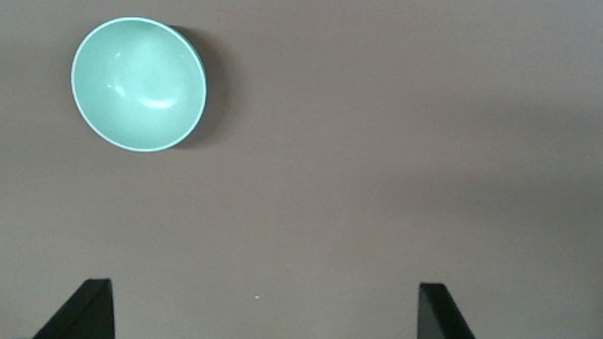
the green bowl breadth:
13.2 centimetres.
